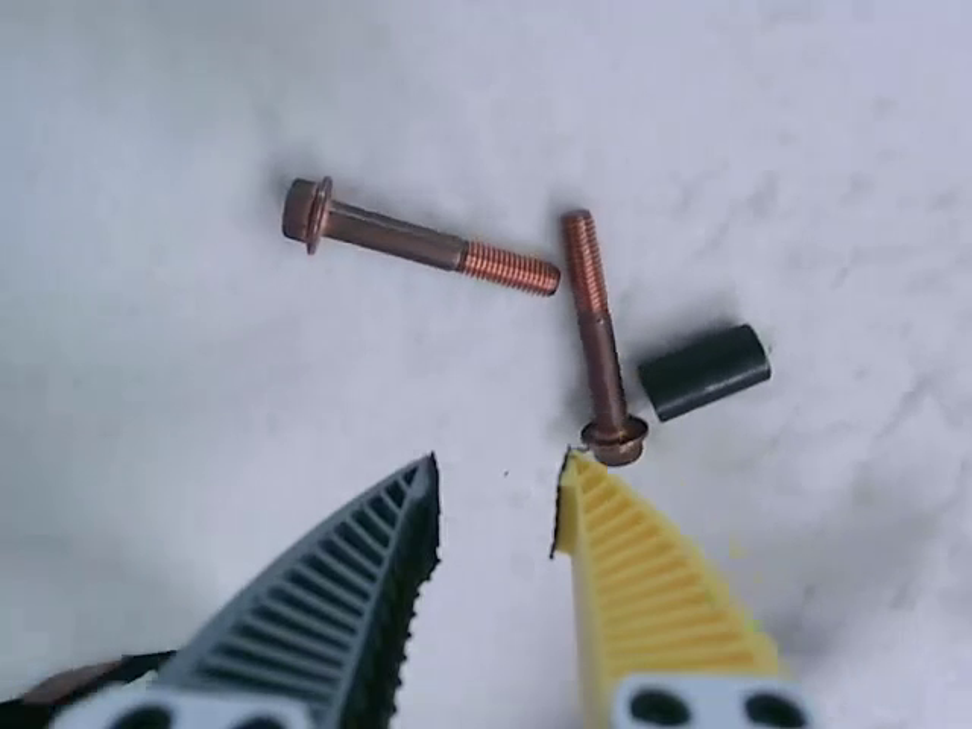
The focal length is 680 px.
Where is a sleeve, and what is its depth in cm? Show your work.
Position in the image: (702, 369)
Edges: (646, 393), (761, 345)
Size in the image = √((761 - 646)² + (393 - 345)²) = 125 px
Physical size ≈ 3.4 cm
Depth = focal length × physical size / size in the image = 680 × 3.4 / 125 = 18.5 cm
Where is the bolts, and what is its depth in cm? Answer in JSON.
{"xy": [418, 245], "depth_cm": 18.8}
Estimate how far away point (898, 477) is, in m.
0.225
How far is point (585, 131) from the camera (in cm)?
18.6
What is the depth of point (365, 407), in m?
0.216
